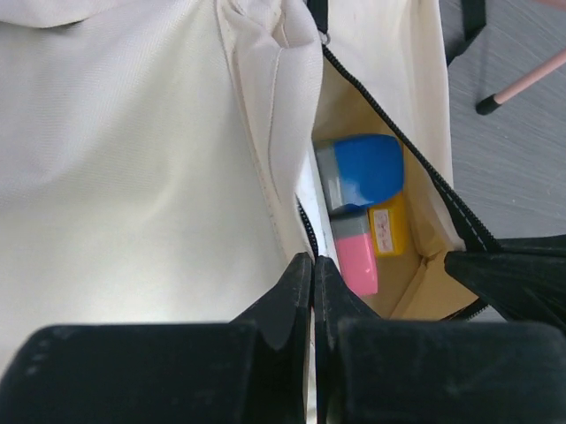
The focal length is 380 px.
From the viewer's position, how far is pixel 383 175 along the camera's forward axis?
7.31 inches

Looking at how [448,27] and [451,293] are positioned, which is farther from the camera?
[448,27]

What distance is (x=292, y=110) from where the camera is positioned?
0.142 meters

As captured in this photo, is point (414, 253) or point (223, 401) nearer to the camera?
point (223, 401)

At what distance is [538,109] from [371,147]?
0.492m

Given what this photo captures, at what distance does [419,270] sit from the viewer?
20.8cm

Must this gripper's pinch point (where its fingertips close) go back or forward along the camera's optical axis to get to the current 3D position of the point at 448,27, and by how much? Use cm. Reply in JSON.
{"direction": "forward", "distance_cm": 27.7}

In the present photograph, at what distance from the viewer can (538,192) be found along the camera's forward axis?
1.775ft

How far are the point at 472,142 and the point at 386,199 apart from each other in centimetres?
34.0

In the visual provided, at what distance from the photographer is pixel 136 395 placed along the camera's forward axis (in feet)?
0.102

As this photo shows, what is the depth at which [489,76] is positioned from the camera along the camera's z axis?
18.43 inches

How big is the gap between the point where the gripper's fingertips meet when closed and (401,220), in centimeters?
7.3

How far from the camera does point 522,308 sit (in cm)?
14.8

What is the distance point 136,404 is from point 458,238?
0.564 feet

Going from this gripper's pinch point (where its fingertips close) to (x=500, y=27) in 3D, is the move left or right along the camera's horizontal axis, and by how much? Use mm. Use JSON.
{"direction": "right", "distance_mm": 274}

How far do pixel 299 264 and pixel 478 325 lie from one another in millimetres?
94

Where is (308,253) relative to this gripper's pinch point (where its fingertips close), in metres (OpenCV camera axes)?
(-0.001, -0.003, -0.003)

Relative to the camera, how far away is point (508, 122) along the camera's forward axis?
1.620 feet

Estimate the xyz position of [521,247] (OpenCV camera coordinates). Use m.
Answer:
(0.098, 0.015, 0.149)

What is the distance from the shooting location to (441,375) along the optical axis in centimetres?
3.0

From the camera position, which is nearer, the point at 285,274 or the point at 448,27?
the point at 285,274

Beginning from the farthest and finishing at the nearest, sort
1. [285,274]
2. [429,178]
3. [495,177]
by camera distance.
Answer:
[495,177] → [429,178] → [285,274]

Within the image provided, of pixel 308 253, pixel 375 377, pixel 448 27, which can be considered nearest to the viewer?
pixel 375 377

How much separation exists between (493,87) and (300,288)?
19.36 inches

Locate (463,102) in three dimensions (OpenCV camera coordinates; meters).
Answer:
(0.221, -0.135, 0.448)

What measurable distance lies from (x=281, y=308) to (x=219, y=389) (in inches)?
2.32

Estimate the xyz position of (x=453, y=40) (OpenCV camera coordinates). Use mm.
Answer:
(201, -203, 432)
